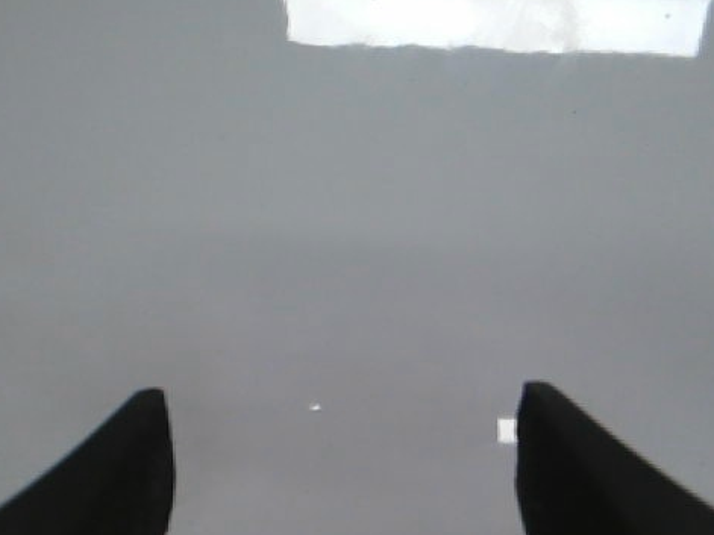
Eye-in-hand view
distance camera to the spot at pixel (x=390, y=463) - 12.2 in
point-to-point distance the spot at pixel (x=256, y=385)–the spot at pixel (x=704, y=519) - 9.8 in
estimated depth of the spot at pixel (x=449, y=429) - 12.2 in
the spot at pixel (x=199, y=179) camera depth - 12.7 in
